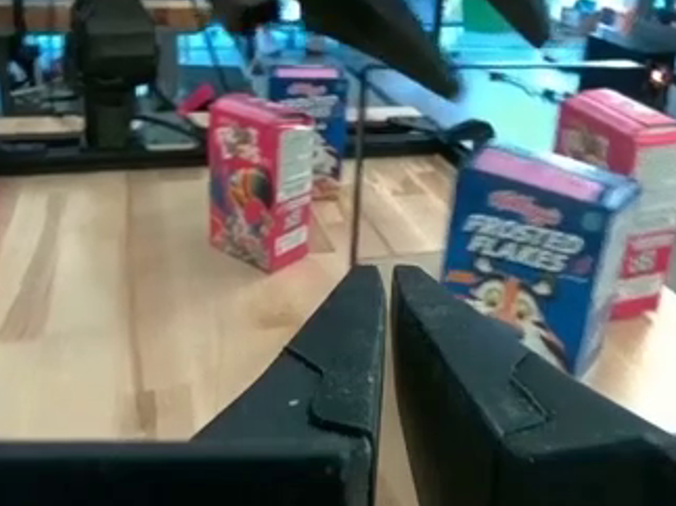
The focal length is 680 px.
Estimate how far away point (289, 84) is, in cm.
61.3
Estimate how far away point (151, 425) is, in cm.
37.3
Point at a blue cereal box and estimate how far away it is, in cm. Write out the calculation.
Pixel: (536, 235)
Endpoints: (448, 236), (615, 276)
Size in the image = sqrt((615 - 448)**2 + (276 - 236)**2) = 172 px
Actual size ~ 7.5 cm
Depth = focal length * actual size / size in the image = 680 * 7.5 / 172 = 29.7 cm
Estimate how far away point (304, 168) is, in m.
0.518
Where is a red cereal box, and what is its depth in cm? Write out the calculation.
Pixel: (262, 136)
Endpoints: (262, 101), (262, 268)
Size in the image = 268 - 101 = 167 px
Actual size ~ 13.0 cm
Depth = focal length * actual size / size in the image = 680 * 13.0 / 167 = 52.9 cm
